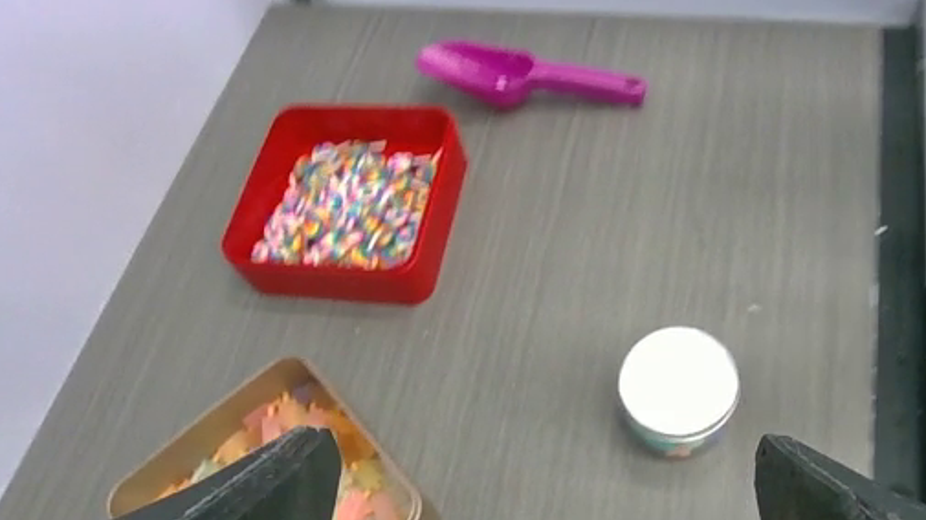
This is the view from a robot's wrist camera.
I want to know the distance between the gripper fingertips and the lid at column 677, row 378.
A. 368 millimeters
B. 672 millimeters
A
